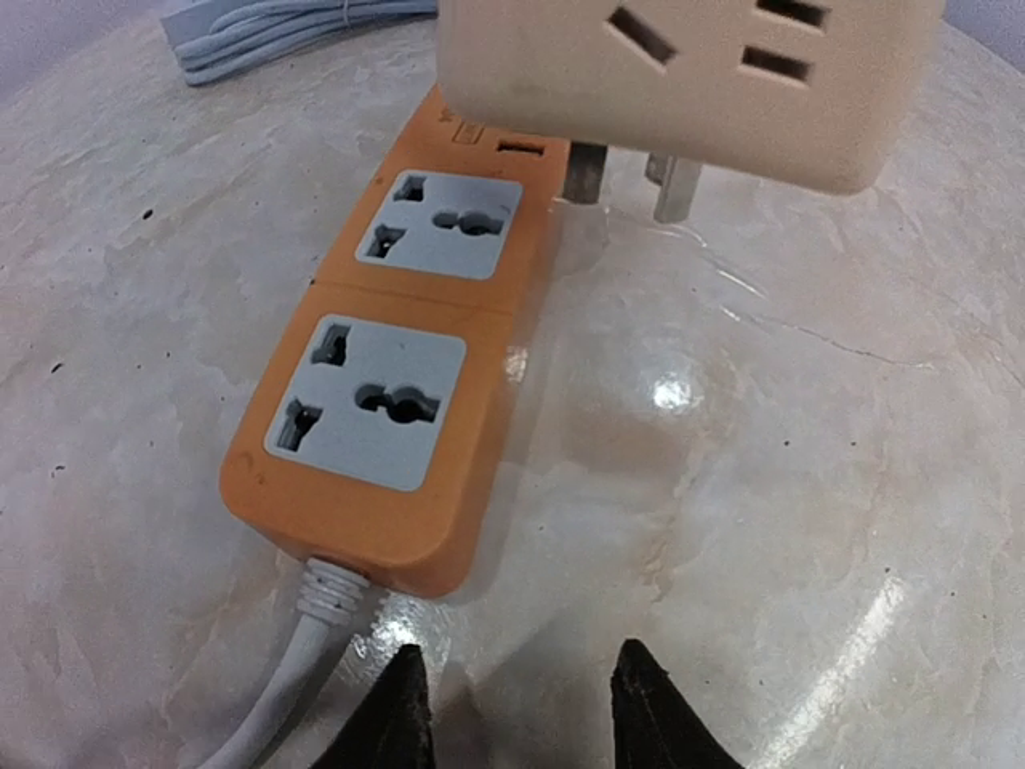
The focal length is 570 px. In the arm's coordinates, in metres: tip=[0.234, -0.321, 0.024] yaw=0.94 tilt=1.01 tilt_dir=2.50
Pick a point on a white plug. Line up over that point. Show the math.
White plug: at (780, 88)
Where the gripper would land: (519, 670)
Gap right in the picture ≈ 0.027 m
Gap up in the picture ≈ 0.044 m
Picture right, in the arm's axes = (cos(yaw), sin(yaw)) = (cos(0.94), sin(0.94)) = (0.590, 0.808)
Picture up, in the arm's axes = (-sin(yaw), cos(yaw)) = (-0.808, 0.590)
Move = gap right · picture right + gap up · picture up = 0.027 · (0.590, 0.808) + 0.044 · (-0.808, 0.590) = (-0.020, 0.048) m
New position = tip + move = (0.234, -0.321) + (-0.020, 0.048) = (0.214, -0.273) m
Length of the move = √((-0.020)² + 0.048²) = 0.052 m
Lined up before the move (within 0.02 m)? 0.052 ≥ 0.02, so no
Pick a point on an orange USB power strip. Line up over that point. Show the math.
Orange USB power strip: at (364, 455)
Where the gripper would land: (519, 670)
Gap right in the picture ≈ -0.028 m
Gap up in the picture ≈ 0.037 m
Picture right, in the arm's axes = (cos(yaw), sin(yaw)) = (cos(0.94), sin(0.94)) = (0.590, 0.808)
Picture up, in the arm's axes = (-sin(yaw), cos(yaw)) = (-0.808, 0.590)
Move = gap right · picture right + gap up · picture up = -0.028 · (0.590, 0.808) + 0.037 · (-0.808, 0.590) = (-0.046, -0.001) m
New position = tip + move = (0.234, -0.321) + (-0.046, -0.001) = (0.188, -0.322) m
Length of the move = √((-0.046)² + (-0.001)²) = 0.046 m
Lined up before the move (within 0.02 m)? 0.046 ≥ 0.02, so no
